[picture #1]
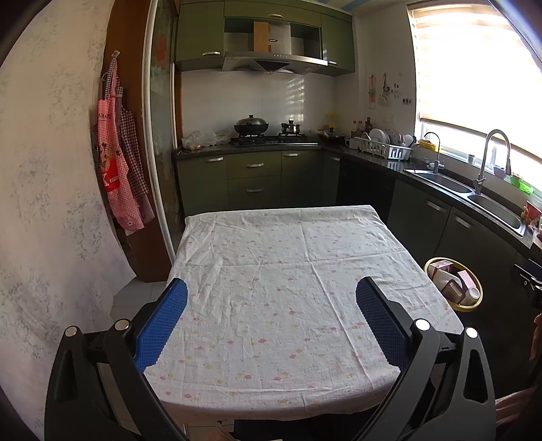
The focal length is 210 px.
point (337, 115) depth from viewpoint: 208 cm
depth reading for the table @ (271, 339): 29 cm
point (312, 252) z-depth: 50 cm
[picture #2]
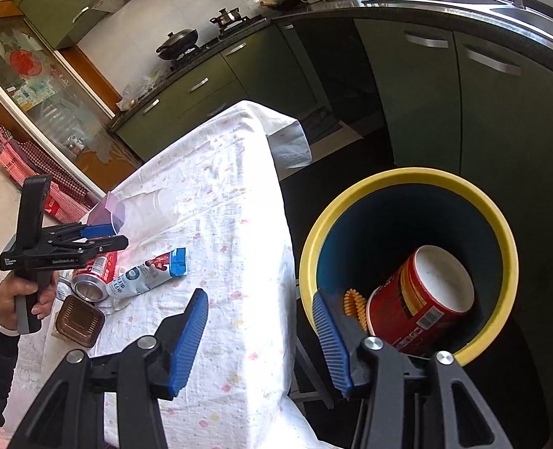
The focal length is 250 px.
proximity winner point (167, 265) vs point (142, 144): point (167, 265)
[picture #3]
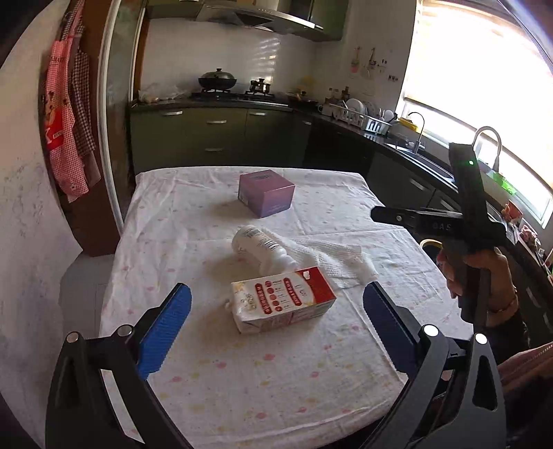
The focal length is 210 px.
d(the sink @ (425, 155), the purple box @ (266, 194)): 140 cm
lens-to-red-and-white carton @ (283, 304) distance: 22 cm
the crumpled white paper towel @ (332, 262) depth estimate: 31 cm
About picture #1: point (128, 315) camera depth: 103 cm
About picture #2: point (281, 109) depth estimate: 159 cm
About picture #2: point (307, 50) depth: 109 cm
